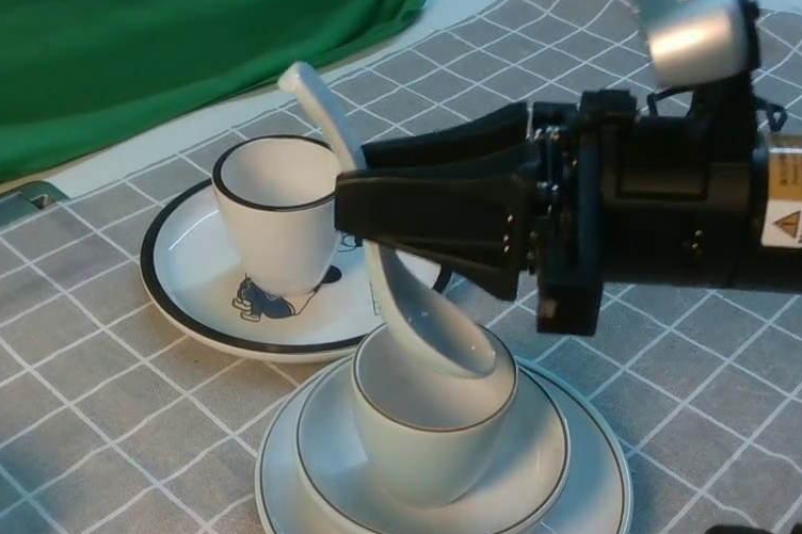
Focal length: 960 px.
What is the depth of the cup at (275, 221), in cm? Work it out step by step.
True size ≈ 9.3 cm
Opposite edges: (275, 135), (275, 295)
Size in the image = 295 − 135 = 160 px
Depth = focal length × true size ÷ size in the image = 960 × 9.3 ÷ 160 = 55.8 cm
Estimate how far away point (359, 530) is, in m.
0.411
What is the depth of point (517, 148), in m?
0.339
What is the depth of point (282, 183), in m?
0.556
